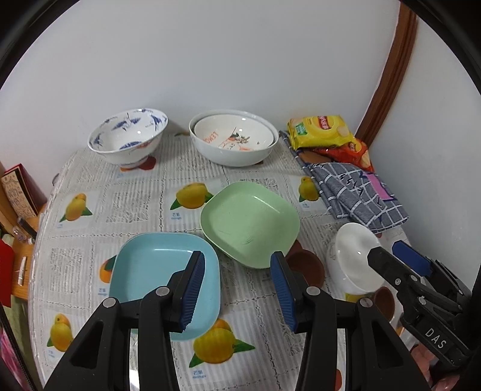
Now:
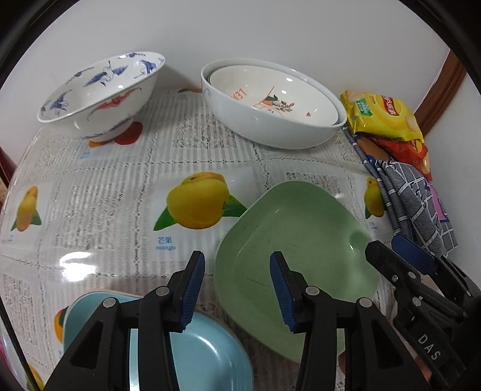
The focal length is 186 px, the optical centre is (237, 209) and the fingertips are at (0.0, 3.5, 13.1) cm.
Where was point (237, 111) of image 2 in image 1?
[209, 149]
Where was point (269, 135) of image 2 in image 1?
[230, 160]
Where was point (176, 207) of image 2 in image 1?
[181, 199]
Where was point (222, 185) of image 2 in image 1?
[204, 188]
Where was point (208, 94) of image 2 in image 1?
[193, 140]
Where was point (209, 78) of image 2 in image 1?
[194, 128]
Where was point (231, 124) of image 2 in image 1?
[208, 157]
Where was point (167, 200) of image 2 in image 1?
[176, 196]
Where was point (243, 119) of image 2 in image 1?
[213, 153]
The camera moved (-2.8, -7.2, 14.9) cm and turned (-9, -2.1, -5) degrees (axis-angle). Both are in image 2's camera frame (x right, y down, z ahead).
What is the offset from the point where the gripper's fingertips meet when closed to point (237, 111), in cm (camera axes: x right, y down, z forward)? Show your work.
Match in image 1: (209, 149)
Lens distortion: too large to triangulate
Estimated depth: about 15.8 cm
Right of the camera: about 0.0 cm
Down from the camera: about -9.3 cm
From the fingertips = (right, down, depth) - fingertips = (0.0, -9.3, 15.8) - (0.0, 3.5, 13.1) = (0.0, -12.8, 2.7) cm
Between the fingers? no
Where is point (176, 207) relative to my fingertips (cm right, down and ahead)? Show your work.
Match in image 1: (181, 199)
Lens distortion: small
Without the rotation = (181, 199) rotated by (9, 2.1, 5) degrees = (190, 165)
Disparity in y = 165 - 207 = -42 px
Pixels from centre = 165 - 209 = -44 px
Depth = (focal length * move down - pixels from centre * move ahead) / disparity = (186 * (-7.2) - (-44) * 14.9) / (-42) = (-1339.2 - (-655.6)) / (-42) = -683.6 / (-42) = 16.3 cm
Right of the camera: about -5.6 cm
Down from the camera: about -0.1 cm
From the fingertips = (right, down, depth) - fingertips = (-5.6, -0.1, 16.3) - (0.0, 3.5, 13.1) = (-5.6, -3.6, 3.2) cm
Between the fingers? no
